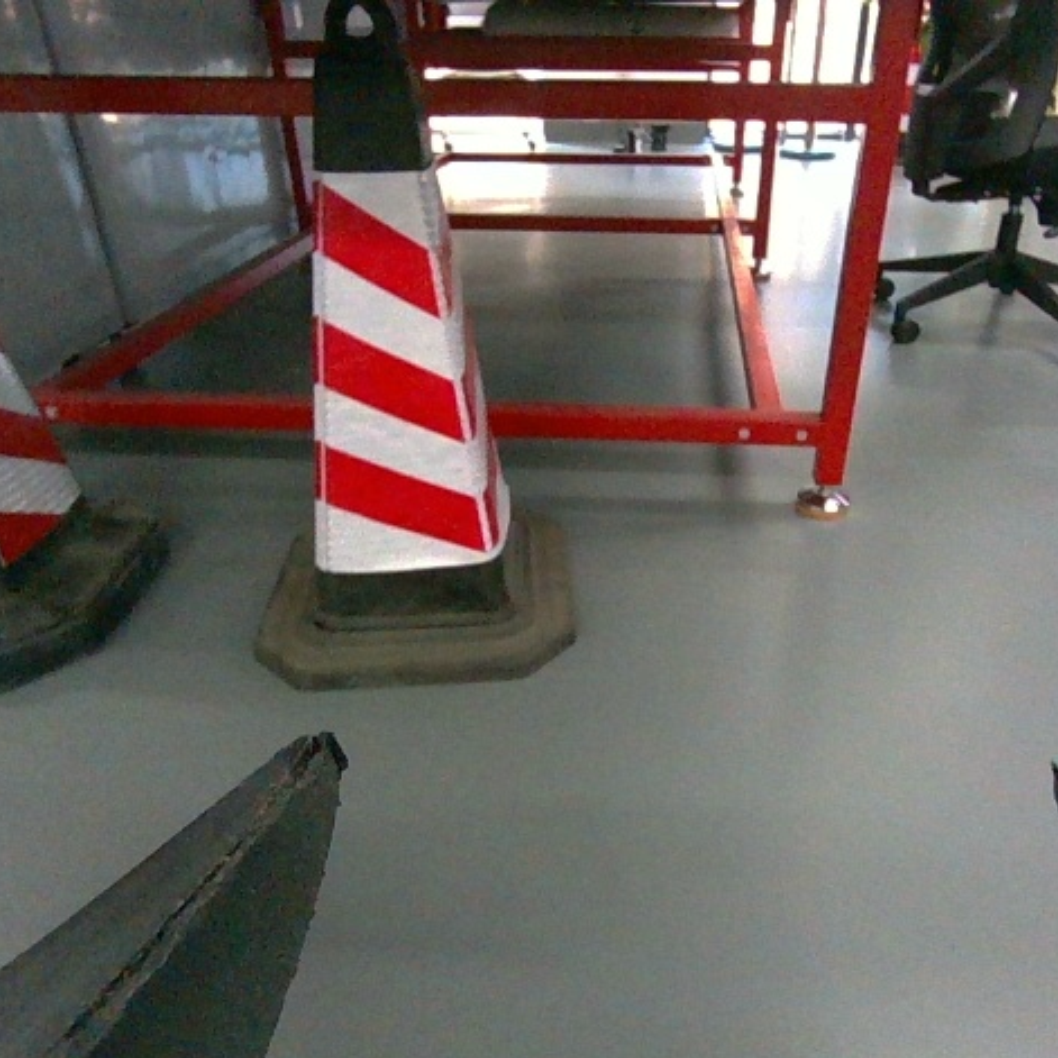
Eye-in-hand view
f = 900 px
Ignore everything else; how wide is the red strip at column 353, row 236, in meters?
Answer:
0.054 meters wide.
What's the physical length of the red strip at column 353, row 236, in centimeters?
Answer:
It's 12.6 centimeters long.
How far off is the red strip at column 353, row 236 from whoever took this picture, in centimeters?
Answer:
It's roughly 86.7 centimeters from the lens.
